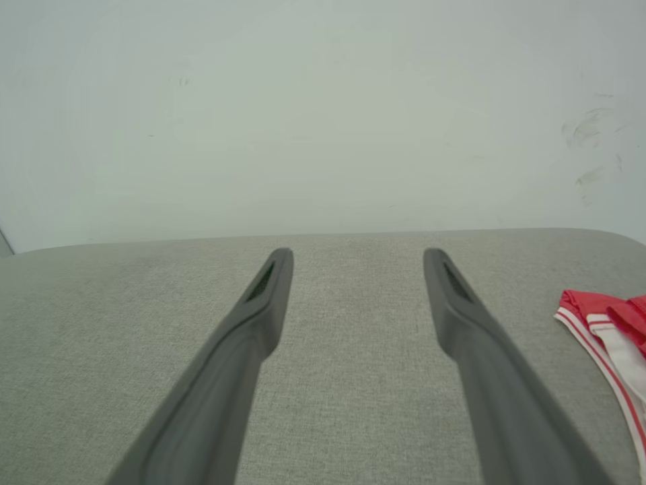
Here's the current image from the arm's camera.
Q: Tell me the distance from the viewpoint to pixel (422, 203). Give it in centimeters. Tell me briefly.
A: I'd say 65.3 cm.
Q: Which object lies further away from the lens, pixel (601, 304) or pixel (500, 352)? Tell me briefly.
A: Farther: pixel (601, 304)
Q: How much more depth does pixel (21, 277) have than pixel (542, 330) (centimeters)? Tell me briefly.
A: It's 25.3 cm deeper.
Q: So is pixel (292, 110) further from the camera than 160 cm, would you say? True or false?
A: false
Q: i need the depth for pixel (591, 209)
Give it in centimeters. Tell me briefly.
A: Depth: 58.9 cm.
